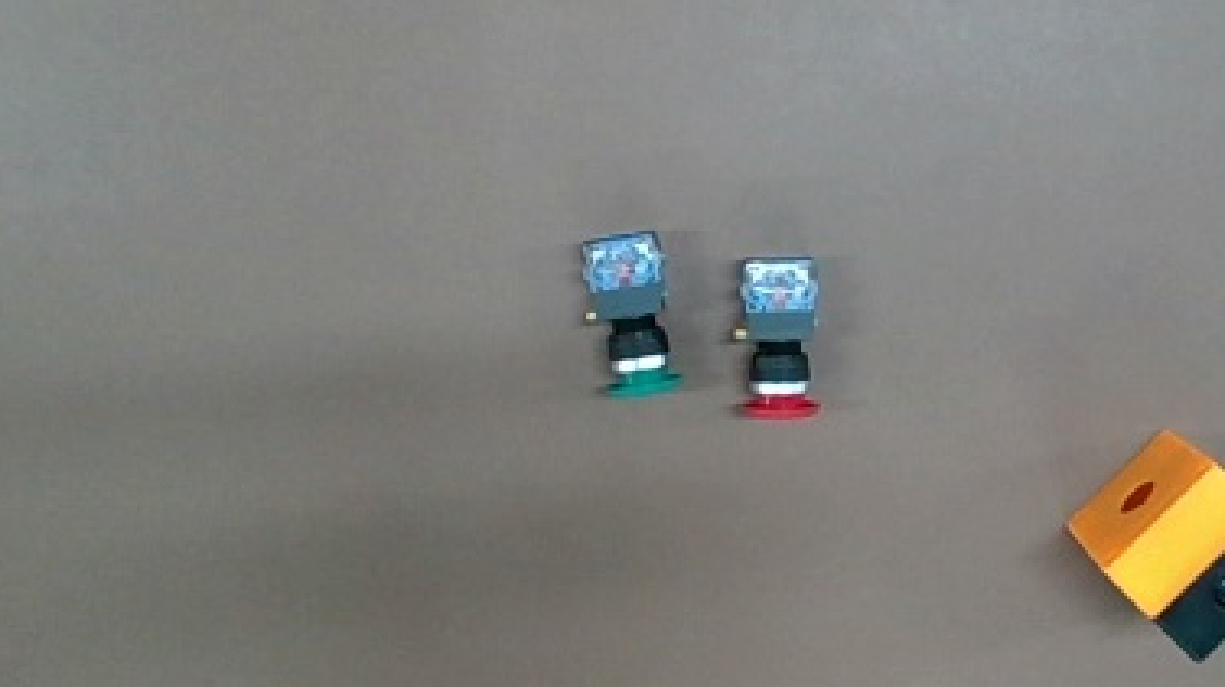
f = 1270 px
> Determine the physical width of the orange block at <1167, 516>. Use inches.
2.8
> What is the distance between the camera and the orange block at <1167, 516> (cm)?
57.0
